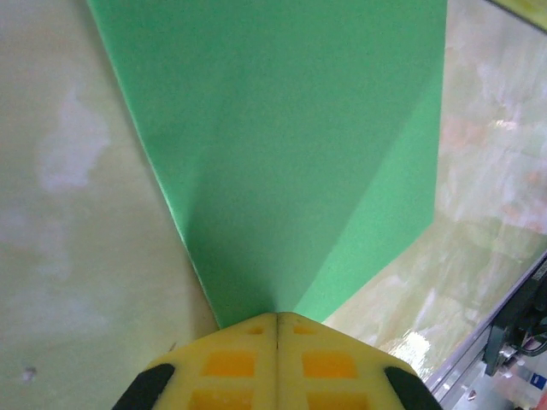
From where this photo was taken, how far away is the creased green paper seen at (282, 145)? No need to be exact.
7 centimeters
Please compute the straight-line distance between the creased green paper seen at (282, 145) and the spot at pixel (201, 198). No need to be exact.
2 centimeters
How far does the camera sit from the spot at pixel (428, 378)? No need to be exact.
21 centimeters
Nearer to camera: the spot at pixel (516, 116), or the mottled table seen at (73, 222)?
the mottled table seen at (73, 222)
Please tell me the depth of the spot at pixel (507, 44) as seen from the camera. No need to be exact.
13 centimeters
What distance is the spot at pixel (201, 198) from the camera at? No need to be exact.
7 centimeters
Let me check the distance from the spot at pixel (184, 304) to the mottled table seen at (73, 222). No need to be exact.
3 centimeters
